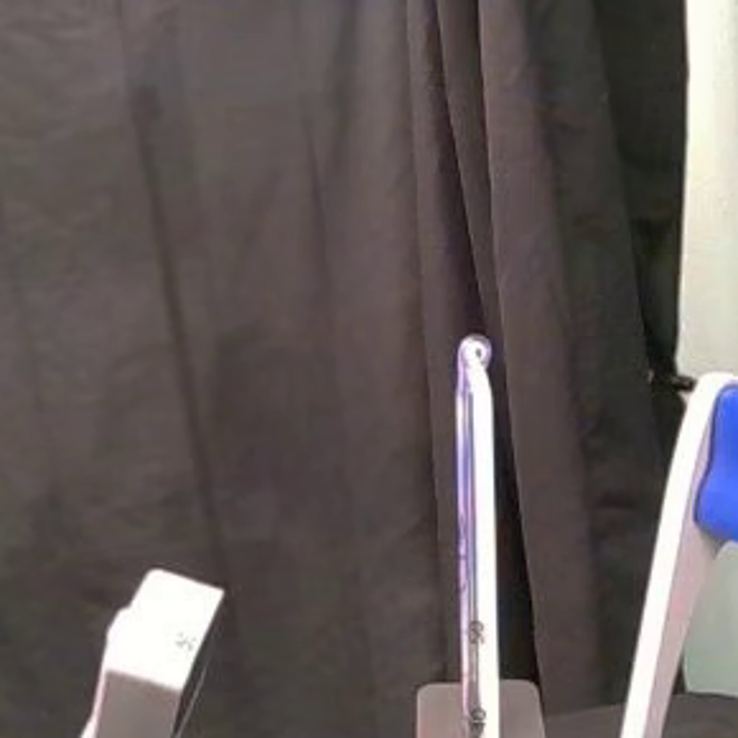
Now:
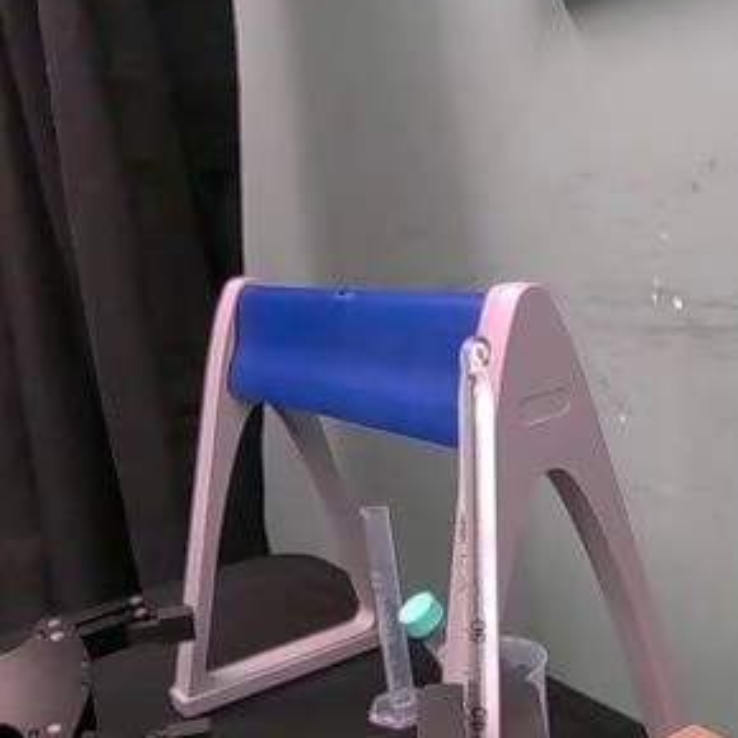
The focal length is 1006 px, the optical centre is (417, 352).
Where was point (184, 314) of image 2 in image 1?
[615, 389]
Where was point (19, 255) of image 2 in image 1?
[442, 311]
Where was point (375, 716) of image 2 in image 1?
out of view
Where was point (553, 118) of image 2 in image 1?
out of view
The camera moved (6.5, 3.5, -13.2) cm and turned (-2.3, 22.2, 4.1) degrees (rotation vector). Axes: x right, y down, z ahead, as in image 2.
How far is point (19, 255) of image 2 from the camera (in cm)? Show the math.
In image 1: (442, 311)
Lens distortion: small
With the camera's turn undone = (442, 311) rotated by (2.3, -22.2, -4.1) degrees = (30, 279)
Disparity in y = 279 - 255 = 24 px
Pixels from centre = 279 - 352 = -73 px
Depth = (focal length * move down - pixels from centre * move ahead) / disparity = (1006 * 3.5 - (-73) * (-13.2)) / 24 = (3521 - 963.6) / 24 = 2557.4 / 24 = 106.6 cm
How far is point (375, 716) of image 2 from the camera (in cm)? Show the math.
In image 1: out of view, so can't triangulate
Depth: about 62.3 cm
